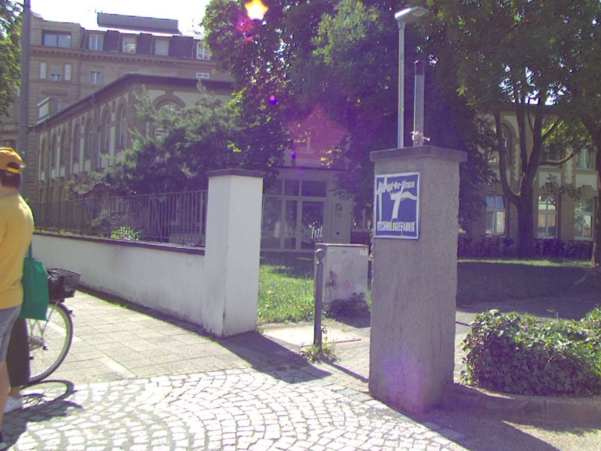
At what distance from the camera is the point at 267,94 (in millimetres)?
22596

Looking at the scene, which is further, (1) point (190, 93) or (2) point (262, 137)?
(1) point (190, 93)

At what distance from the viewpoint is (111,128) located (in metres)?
29.8

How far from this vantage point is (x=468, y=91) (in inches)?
426

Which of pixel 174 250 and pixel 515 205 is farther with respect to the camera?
pixel 515 205

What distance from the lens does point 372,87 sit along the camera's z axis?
1357cm

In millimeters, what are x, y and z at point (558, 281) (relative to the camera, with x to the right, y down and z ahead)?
(5713, 1194, 12882)

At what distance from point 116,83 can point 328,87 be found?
17.4m

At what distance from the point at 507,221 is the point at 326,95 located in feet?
54.2

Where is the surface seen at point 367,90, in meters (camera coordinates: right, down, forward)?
(1.83, -3.52, 15.75)

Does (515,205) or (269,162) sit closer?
(269,162)

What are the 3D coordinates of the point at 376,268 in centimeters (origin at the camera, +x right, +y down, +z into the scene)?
(63, 34, 481)

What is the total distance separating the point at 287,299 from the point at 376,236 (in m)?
4.44

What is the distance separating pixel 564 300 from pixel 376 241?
7.10 metres

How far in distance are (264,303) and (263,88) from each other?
42.2ft

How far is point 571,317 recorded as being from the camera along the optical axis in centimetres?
870

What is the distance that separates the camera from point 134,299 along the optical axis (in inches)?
374

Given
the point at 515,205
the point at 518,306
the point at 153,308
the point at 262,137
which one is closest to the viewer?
the point at 153,308

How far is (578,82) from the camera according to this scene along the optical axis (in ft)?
30.8

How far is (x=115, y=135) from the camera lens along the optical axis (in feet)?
96.5

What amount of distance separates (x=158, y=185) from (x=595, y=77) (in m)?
15.0

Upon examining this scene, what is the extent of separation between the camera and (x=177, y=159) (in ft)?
69.5

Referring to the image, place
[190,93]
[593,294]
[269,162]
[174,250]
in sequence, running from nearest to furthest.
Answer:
[174,250] < [593,294] < [269,162] < [190,93]
